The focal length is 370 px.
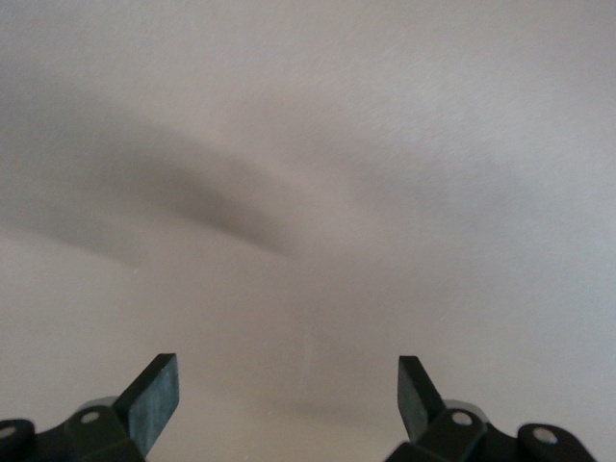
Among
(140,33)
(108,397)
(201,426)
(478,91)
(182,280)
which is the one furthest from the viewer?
(201,426)

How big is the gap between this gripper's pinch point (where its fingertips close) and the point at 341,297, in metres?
0.087

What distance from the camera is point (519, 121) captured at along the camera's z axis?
20.3cm

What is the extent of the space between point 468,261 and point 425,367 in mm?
93

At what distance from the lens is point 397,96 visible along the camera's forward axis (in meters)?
0.191

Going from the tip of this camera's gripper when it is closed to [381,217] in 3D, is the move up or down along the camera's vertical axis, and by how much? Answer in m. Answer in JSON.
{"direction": "up", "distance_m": 0.073}

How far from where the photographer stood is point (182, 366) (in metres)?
0.256

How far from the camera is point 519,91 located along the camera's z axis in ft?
0.643

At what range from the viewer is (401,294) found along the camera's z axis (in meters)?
0.247

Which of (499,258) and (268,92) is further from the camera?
(499,258)

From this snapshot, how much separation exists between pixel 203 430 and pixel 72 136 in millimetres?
229

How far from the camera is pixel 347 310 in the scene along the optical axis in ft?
0.817

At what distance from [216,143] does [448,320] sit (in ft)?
0.636

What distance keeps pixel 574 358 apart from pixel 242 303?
263mm

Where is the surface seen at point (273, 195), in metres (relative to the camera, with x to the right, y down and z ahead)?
(-0.021, -0.022, 0.208)

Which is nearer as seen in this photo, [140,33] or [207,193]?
[140,33]

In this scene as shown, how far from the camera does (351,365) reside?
0.891 feet

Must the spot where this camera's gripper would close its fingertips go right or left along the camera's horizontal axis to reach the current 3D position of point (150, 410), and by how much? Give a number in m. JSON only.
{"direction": "left", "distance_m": 0.044}

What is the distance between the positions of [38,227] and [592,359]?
1.306ft

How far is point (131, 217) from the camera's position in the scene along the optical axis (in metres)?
0.206

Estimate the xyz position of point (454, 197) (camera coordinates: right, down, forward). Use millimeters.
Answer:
(85, -22, 220)

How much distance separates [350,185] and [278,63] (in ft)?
0.242

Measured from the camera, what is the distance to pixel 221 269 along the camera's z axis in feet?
0.741

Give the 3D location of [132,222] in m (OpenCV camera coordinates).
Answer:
(-0.100, -0.007, 0.207)

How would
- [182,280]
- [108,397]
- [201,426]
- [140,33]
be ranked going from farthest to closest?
1. [201,426]
2. [108,397]
3. [182,280]
4. [140,33]

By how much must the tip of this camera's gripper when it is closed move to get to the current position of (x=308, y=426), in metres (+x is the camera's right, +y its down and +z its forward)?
(0.008, 0.091, 0.133)

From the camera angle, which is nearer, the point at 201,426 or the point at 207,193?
the point at 207,193
